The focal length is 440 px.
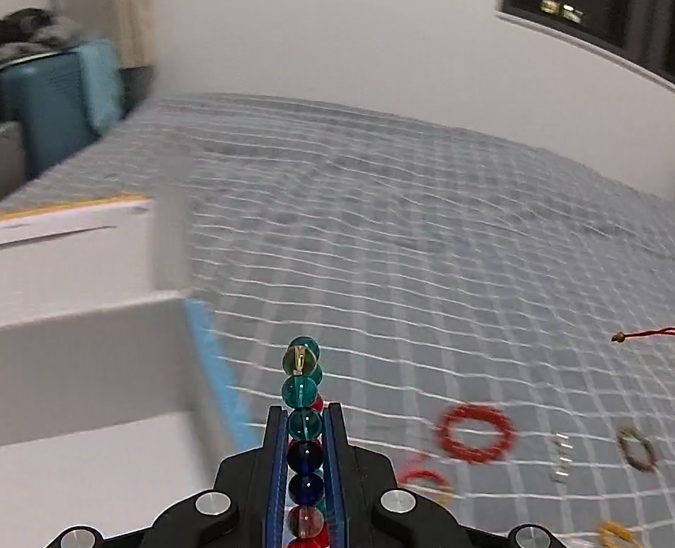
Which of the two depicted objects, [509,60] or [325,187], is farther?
[509,60]

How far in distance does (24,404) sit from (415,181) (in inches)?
32.89

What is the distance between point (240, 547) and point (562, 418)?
0.429m

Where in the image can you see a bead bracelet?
[304,420]

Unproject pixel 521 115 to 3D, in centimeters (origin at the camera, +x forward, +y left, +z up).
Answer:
(111.1, -52.8, 46.0)

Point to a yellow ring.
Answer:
(622, 541)

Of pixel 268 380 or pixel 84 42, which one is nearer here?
pixel 268 380

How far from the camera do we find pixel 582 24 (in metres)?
0.972

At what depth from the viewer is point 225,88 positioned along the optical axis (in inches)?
45.41

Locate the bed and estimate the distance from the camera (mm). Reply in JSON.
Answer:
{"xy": [448, 222], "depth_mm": 793}

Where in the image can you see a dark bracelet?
(637,448)

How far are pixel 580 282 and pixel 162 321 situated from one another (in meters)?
0.695

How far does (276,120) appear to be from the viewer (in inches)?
41.15

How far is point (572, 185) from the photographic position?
100.7cm

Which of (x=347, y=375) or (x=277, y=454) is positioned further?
(x=347, y=375)

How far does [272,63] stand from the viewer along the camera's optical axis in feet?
3.634

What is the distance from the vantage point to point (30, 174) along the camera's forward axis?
77.8 centimetres

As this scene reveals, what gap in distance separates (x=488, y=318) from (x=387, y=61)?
2.732 ft

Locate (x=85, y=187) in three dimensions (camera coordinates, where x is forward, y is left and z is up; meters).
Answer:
(0.708, 0.465, 0.174)

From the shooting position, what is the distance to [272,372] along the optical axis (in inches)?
15.69

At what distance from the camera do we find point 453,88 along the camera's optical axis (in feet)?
3.607

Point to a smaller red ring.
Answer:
(428,484)
